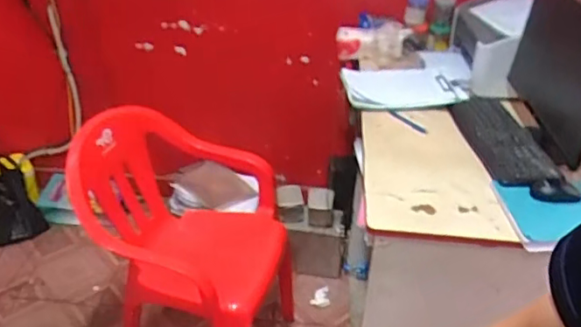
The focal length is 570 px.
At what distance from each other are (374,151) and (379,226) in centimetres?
30.2

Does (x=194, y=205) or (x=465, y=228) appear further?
(x=194, y=205)

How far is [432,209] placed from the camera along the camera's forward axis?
1.217m

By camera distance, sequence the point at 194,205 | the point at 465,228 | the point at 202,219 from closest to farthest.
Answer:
1. the point at 465,228
2. the point at 202,219
3. the point at 194,205

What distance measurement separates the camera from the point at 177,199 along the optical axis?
2.122 metres

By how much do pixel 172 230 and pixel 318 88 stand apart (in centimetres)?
96.2

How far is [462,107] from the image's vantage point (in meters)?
1.564

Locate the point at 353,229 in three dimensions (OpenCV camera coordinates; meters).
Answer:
(0.237, 0.251, 2.147)

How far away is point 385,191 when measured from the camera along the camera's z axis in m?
1.235

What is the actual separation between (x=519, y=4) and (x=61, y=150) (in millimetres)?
1969

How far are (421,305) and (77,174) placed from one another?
3.011ft

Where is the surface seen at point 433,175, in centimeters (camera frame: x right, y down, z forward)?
(33.2, 2.7, 131.4)

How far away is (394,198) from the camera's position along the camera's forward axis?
1225 mm

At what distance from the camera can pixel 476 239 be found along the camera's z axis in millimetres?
1169

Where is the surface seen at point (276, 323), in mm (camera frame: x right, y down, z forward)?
(-45, 529, 1874)

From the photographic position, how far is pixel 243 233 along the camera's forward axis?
1.597 m

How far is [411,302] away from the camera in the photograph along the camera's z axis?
1329 mm

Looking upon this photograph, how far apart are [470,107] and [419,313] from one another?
23.17 inches

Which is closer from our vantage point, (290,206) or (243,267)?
(243,267)

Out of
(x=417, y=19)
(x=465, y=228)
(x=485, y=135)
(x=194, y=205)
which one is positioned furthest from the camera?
(x=194, y=205)

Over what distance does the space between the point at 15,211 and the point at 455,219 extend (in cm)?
184.0

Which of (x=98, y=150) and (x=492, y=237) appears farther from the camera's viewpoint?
(x=98, y=150)

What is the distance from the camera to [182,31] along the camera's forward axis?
207.5cm
